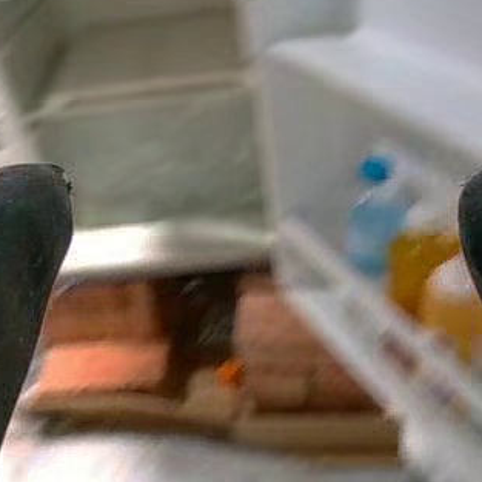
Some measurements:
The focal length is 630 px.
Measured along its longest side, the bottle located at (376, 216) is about 12.1 cm.
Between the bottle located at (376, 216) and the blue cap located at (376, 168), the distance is 4.8 cm.
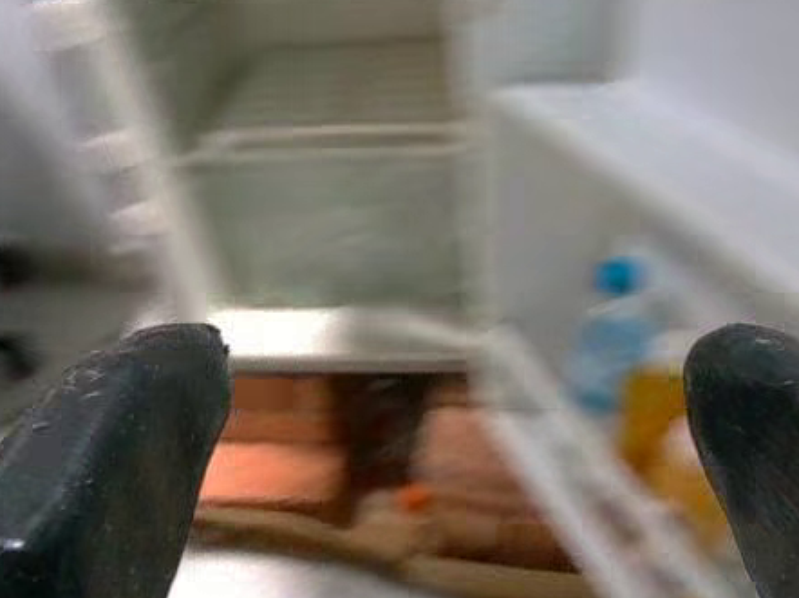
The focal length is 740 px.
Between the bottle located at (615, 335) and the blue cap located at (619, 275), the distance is 4.3 cm.
